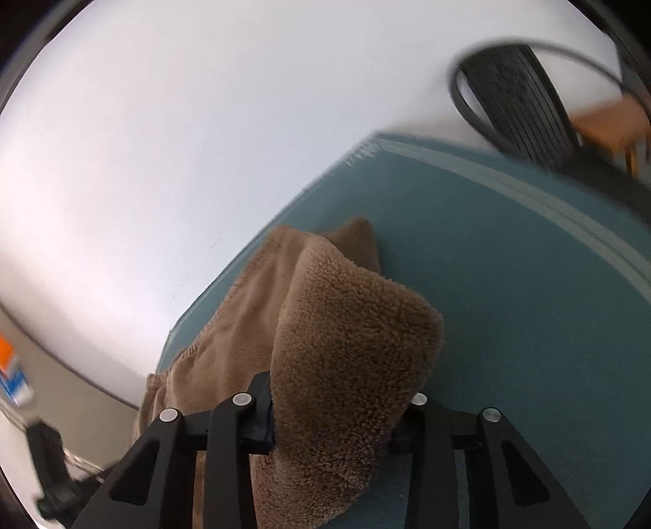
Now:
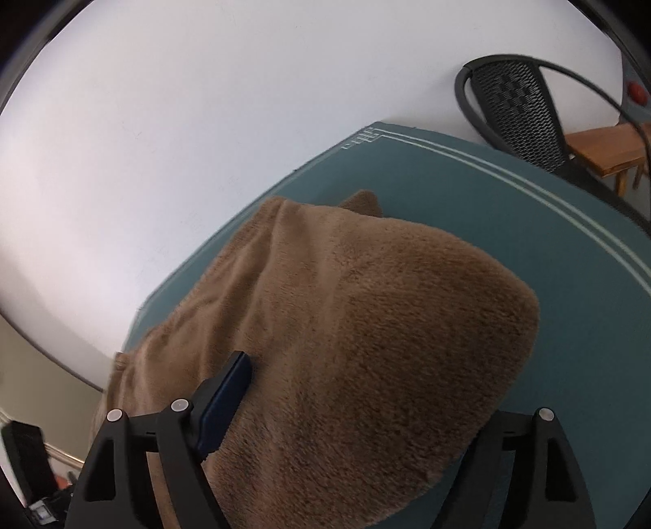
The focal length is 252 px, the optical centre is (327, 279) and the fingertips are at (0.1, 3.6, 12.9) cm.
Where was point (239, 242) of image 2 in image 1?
[251, 271]
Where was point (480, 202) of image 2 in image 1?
[469, 216]
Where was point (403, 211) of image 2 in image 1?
[400, 229]
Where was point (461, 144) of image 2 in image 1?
[456, 150]
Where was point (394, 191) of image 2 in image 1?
[392, 207]
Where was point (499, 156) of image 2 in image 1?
[491, 159]
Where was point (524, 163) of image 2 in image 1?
[516, 164]
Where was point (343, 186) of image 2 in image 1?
[347, 204]
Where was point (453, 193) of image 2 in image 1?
[444, 209]
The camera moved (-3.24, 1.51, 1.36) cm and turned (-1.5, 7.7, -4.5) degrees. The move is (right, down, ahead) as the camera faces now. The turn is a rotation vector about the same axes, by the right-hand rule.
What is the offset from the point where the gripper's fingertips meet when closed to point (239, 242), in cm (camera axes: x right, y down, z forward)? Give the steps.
In image 1: (251, 271)
Lens distortion: small
Corrected for the turn = (251, 271) rotated by (1.5, -7.7, 4.5) degrees = (213, 256)
Disparity in x = 213 − 239 = -26 px
Pixels from centre = 213 − 327 = -114 px
Depth = (focal length × move right − pixels from centre × move ahead) ÷ disparity = (252 × (-3.24) − (-114) × 1.36) ÷ (-26) = (-816.48 − (-155.04)) ÷ (-26) = -661.44 ÷ (-26) = 25.4 cm
Right of the camera ≈ -9.3 cm
Down from the camera ≈ -3.9 cm
From the fingertips = (right, down, depth) − fingertips = (-9.3, -3.9, 25.4) − (0.1, 3.6, 12.9) = (-9.4, -7.5, 12.5) cm
If I closed now, would that point be between the fingertips? no
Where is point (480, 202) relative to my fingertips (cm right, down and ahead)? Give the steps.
In image 1: (469, 216)
Lens distortion: too large to triangulate
Depth ≈ 16.9 cm
Right of the camera ≈ 12.4 cm
Down from the camera ≈ -6.2 cm
From the fingertips = (right, down, depth) − fingertips = (12.4, -6.2, 16.9) − (0.1, 3.6, 12.9) = (12.3, -9.8, 4.0) cm
If I closed now, would that point be between the fingertips? no
